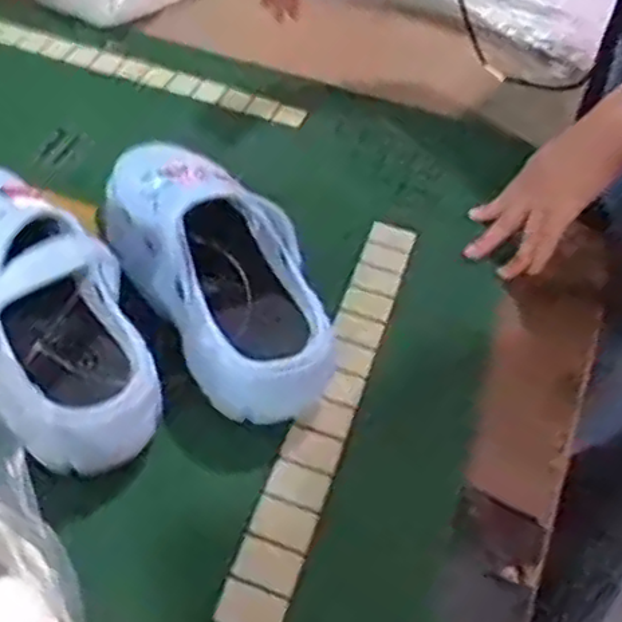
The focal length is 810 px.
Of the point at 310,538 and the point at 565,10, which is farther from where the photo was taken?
the point at 565,10

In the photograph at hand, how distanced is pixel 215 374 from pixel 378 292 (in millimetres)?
187

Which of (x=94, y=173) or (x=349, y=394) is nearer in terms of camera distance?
(x=349, y=394)

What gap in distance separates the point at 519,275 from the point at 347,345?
0.604 feet

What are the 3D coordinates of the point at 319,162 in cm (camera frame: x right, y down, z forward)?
(0.7, -15.5, 84.0)

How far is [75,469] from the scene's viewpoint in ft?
1.678

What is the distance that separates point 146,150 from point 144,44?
0.335 meters

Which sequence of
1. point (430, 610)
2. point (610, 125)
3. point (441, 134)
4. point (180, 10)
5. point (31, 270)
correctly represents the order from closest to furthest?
point (31, 270) < point (430, 610) < point (610, 125) < point (441, 134) < point (180, 10)

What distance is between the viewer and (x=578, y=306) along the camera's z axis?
0.740m

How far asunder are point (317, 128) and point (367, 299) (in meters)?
0.255

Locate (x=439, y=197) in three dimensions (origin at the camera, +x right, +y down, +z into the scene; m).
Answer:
(0.123, -0.113, 0.807)

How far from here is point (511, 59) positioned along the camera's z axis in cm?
104.8

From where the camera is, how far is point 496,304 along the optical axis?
72.8 cm

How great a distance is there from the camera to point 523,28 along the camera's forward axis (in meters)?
1.034

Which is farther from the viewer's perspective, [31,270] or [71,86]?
[71,86]

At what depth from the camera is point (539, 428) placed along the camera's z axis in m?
0.724

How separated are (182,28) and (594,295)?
0.586 meters

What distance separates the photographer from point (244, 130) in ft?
2.775

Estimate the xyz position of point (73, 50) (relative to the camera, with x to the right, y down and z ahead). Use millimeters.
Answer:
(-266, -292, 868)

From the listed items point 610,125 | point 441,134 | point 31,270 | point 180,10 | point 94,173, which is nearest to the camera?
point 31,270

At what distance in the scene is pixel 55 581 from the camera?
1.382ft

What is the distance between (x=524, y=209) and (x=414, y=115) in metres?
0.219

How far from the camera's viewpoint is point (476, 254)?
2.415 ft
